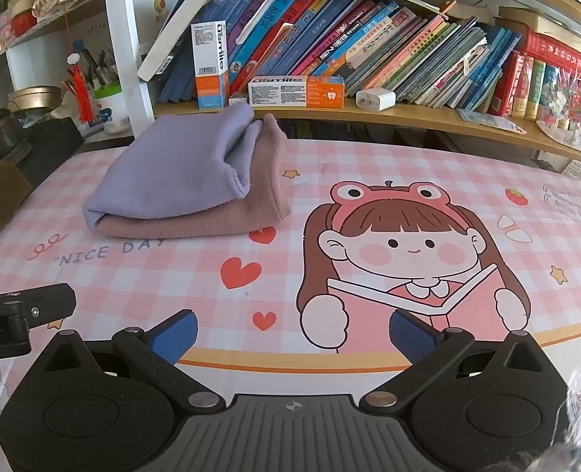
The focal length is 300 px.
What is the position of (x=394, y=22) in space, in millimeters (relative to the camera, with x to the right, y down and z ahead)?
(167, -347, 376)

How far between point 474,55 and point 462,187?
0.888 ft

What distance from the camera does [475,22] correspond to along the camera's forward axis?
33.6cm

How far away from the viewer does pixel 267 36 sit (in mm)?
410

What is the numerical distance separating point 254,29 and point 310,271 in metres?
0.402

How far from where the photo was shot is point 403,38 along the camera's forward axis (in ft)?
1.278

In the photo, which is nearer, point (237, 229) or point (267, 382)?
point (267, 382)

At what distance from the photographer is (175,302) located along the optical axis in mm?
221

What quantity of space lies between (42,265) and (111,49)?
58.6 cm

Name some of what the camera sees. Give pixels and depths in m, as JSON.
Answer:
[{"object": "bookshelf", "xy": [382, 110], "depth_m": 0.422}]

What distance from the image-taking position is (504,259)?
0.241 metres

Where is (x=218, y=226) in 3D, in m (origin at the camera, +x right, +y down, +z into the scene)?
(-0.065, -0.009, 0.265)

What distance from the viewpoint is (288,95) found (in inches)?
16.57

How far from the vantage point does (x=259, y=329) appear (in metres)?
0.204

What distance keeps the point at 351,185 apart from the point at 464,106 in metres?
0.324

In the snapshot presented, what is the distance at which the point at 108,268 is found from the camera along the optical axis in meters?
0.250

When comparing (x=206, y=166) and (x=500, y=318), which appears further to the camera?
(x=206, y=166)

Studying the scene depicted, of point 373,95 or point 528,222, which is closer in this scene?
point 528,222
